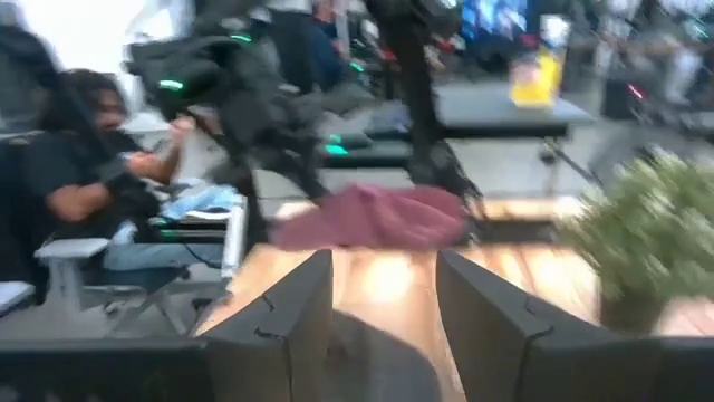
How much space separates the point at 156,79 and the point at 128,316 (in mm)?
1652

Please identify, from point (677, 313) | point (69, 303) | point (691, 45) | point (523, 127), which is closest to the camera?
point (677, 313)

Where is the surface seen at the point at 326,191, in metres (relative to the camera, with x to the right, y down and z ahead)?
(-0.031, -0.013, 0.397)

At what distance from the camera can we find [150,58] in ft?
1.098

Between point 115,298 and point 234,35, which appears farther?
point 115,298

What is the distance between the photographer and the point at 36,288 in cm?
151.8

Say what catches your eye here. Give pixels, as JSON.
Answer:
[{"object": "seated person", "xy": [83, 151]}]

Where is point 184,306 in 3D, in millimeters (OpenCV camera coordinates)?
(-808, 491, 1711)

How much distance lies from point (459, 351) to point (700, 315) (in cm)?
58.3

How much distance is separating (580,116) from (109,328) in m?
1.962

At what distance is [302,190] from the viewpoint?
1.312ft

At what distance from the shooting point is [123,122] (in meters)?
1.605

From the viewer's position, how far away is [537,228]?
672mm

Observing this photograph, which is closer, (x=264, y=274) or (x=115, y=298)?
(x=264, y=274)

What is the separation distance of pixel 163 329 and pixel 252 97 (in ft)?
5.315

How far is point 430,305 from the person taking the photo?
0.529 metres

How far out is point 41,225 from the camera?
1.409 m

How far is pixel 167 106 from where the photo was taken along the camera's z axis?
0.343 metres
